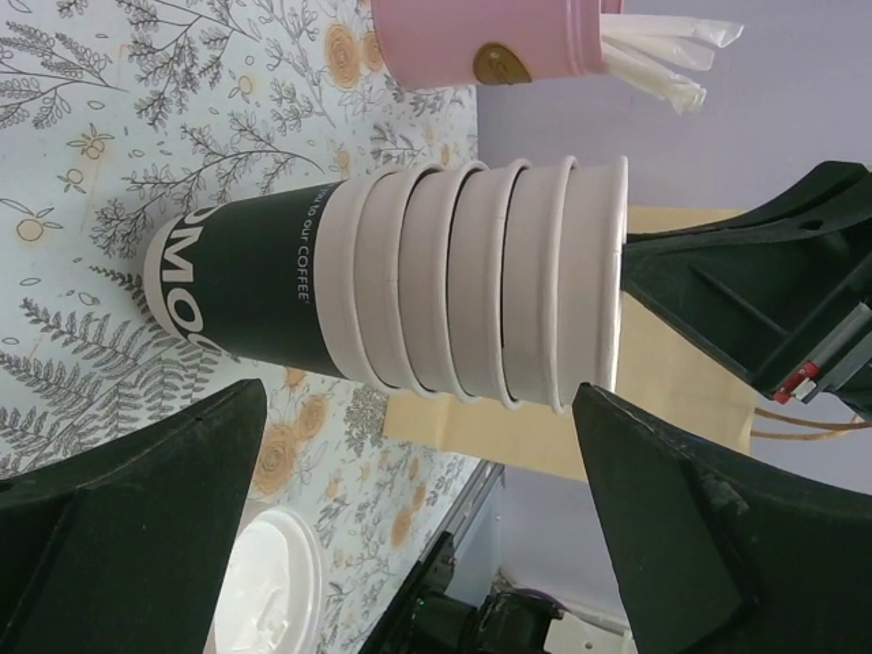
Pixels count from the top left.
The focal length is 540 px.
Find: distance between gripper tips and the pink cup seen at [438, 44]. Answer in centimeters.
31.1
